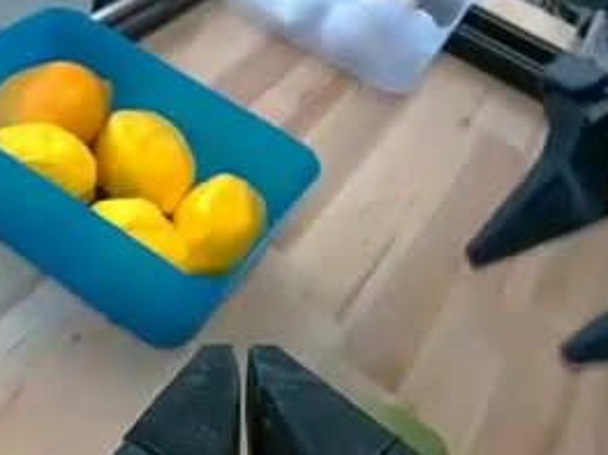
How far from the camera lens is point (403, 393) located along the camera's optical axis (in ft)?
1.319

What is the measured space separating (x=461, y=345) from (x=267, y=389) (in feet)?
1.211

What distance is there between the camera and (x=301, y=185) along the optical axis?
1.338 ft

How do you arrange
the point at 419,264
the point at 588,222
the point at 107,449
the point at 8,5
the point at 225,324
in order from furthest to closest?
1. the point at 8,5
2. the point at 419,264
3. the point at 225,324
4. the point at 588,222
5. the point at 107,449

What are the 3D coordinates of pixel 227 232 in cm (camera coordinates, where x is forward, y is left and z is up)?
(37.7, 3.9, -0.2)

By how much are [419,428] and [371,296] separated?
0.372 feet

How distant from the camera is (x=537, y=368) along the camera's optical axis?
0.451 m

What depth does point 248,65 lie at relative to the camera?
1.871 feet

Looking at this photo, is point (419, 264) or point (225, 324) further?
point (419, 264)

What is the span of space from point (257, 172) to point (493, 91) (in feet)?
1.037

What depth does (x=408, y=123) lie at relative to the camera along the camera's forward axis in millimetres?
588

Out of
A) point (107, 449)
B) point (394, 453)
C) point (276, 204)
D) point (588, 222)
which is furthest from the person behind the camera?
point (276, 204)

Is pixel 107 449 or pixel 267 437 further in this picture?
pixel 107 449

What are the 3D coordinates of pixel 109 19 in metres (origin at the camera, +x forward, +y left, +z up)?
(0.524, 0.139, 0.149)

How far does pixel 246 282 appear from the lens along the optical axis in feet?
1.364

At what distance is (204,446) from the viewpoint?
71mm

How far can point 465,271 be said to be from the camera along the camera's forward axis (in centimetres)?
49.0

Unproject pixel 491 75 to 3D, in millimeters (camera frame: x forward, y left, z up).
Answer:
(685, -157, 131)

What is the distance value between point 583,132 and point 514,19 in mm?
454

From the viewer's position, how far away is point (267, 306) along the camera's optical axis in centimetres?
41.0

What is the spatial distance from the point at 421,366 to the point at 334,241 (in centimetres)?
9.3

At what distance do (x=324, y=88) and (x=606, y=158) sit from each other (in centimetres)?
27.8

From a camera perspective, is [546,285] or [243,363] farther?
[546,285]
